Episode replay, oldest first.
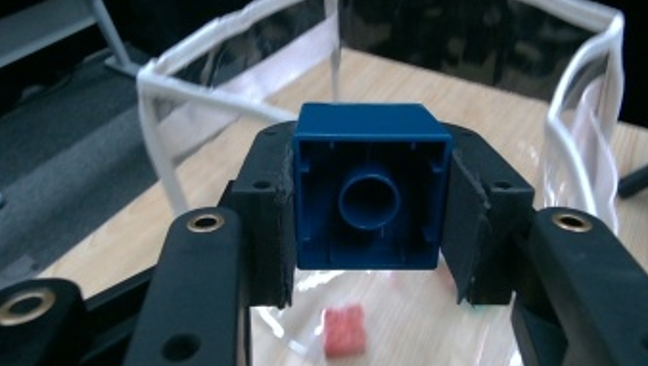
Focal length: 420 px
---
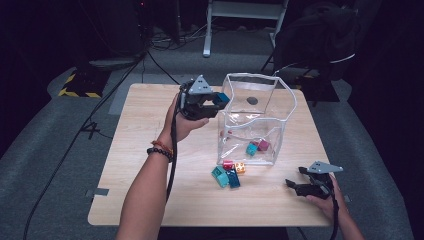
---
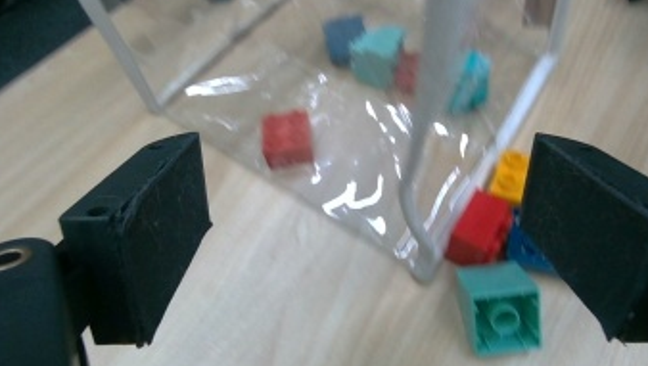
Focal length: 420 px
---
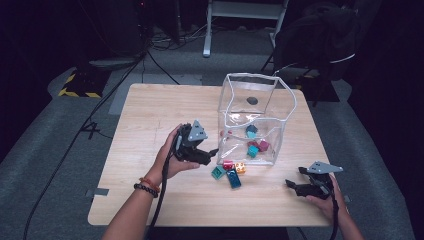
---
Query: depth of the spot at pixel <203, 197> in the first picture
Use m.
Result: about 0.45 meters
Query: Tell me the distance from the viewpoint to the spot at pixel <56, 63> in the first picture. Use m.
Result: about 2.01 meters
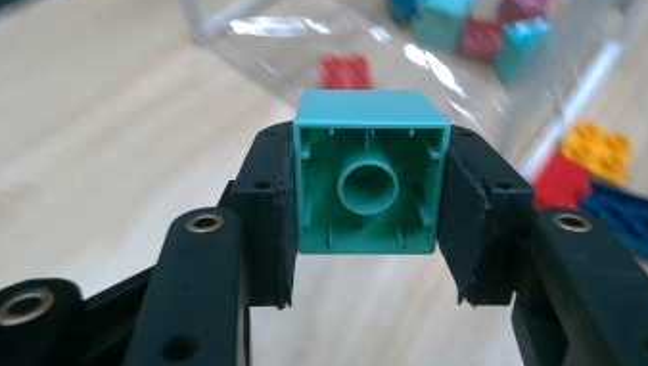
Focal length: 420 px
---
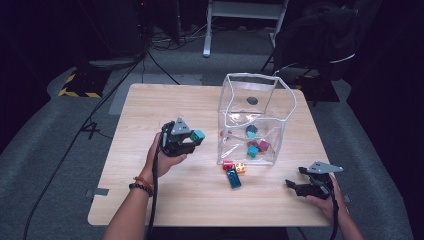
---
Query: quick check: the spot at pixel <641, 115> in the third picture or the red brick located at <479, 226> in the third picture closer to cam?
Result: the red brick located at <479, 226> in the third picture
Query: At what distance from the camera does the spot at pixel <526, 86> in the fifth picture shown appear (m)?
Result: about 0.14 meters
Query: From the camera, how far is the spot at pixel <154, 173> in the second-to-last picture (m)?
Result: about 0.25 meters
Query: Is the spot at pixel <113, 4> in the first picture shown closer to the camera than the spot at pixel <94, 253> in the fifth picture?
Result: no
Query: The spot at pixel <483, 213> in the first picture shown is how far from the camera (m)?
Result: about 0.08 meters
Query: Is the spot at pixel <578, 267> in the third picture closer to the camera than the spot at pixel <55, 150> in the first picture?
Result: yes
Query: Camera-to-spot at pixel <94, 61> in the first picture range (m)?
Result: about 2.12 meters
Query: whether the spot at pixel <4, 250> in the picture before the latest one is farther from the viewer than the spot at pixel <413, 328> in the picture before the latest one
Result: yes
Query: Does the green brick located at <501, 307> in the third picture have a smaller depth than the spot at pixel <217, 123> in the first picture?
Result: yes
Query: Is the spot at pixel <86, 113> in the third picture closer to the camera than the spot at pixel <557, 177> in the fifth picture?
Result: no
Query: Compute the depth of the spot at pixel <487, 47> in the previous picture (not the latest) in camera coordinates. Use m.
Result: about 0.28 meters
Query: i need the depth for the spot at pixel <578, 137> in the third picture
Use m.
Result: about 0.26 meters
